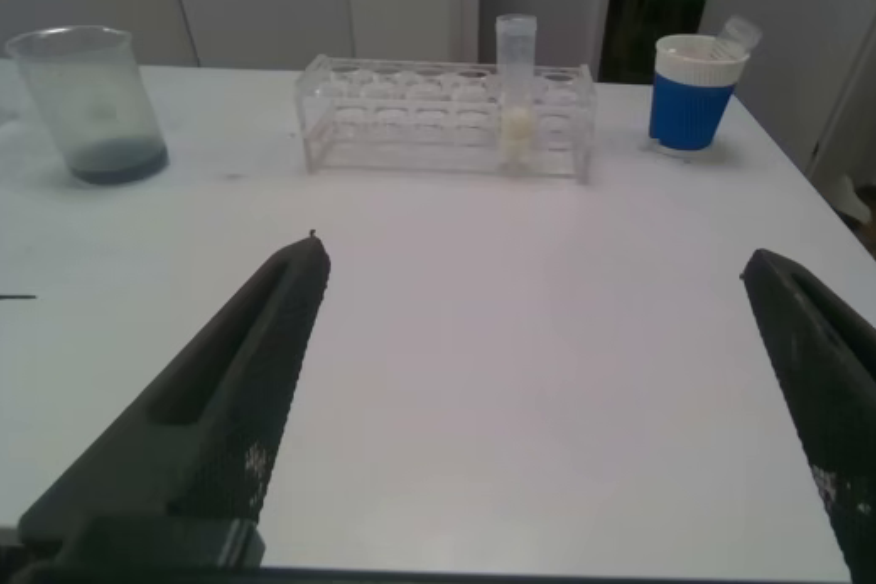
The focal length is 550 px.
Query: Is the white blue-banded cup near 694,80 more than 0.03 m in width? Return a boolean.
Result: true
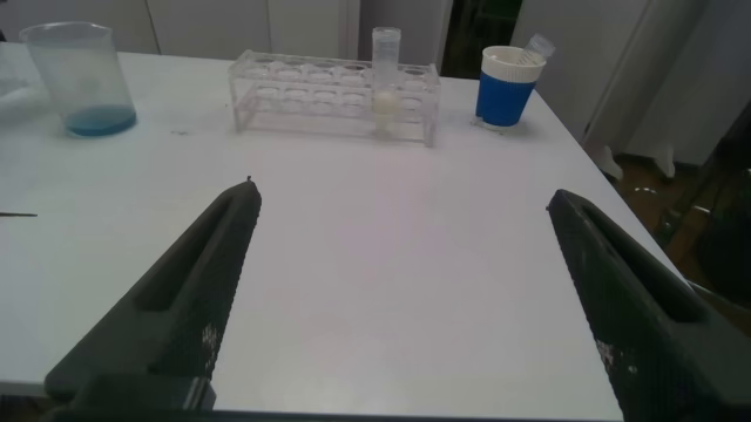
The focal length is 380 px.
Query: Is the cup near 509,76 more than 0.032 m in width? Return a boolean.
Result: true
